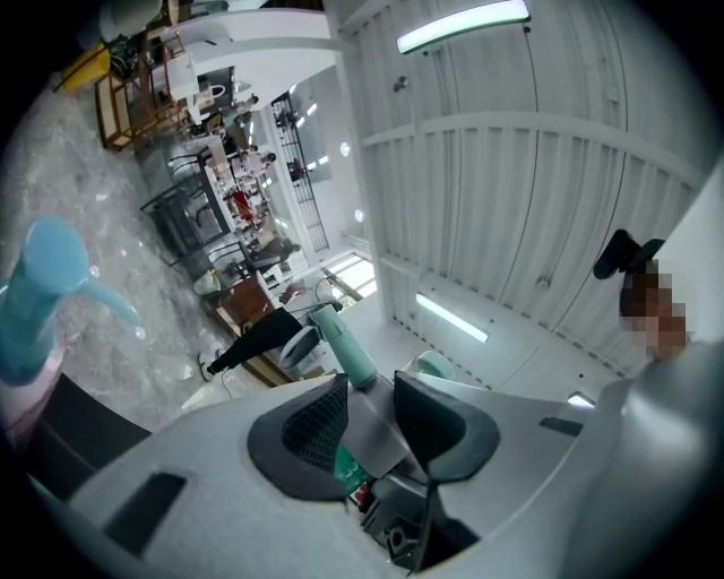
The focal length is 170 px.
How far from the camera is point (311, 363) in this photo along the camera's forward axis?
144.50 inches

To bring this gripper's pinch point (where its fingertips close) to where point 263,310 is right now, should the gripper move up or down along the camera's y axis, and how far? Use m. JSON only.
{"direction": "down", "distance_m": 0.225}

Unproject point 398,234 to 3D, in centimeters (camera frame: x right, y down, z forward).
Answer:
(53.4, -92.4, 281.2)

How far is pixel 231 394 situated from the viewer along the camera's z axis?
1285 millimetres

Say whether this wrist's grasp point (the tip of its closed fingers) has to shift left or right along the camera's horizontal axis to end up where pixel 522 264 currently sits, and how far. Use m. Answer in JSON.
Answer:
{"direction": "right", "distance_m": 1.609}

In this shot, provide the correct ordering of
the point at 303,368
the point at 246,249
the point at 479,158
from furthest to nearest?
the point at 303,368 > the point at 246,249 > the point at 479,158

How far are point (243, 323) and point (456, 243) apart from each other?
3.04 meters

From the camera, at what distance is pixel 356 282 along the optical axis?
5.96 m

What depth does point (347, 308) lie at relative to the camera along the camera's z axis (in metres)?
5.03

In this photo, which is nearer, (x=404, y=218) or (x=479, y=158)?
(x=479, y=158)

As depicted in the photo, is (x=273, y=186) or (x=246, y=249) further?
(x=273, y=186)

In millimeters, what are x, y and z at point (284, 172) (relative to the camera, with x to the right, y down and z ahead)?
(-3170, -4472, 5455)

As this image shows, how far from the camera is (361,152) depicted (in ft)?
6.86

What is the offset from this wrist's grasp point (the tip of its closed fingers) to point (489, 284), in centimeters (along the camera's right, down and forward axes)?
(151.9, -10.9, 177.7)

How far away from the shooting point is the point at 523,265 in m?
1.42

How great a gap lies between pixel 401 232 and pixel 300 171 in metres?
5.75

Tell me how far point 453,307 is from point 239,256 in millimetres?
3557

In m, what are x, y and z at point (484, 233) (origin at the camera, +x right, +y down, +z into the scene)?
(1.297, -0.613, 1.633)

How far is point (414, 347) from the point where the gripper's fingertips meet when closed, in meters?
4.22

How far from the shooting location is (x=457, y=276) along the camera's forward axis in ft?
7.41

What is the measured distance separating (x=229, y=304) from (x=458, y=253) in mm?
2986

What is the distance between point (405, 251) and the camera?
2.90 m

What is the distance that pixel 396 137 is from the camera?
160.7cm

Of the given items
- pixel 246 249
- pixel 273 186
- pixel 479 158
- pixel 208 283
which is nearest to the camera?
pixel 479 158

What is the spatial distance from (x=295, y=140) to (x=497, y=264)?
7.64 m

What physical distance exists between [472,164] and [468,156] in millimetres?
87

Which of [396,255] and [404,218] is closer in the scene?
[404,218]
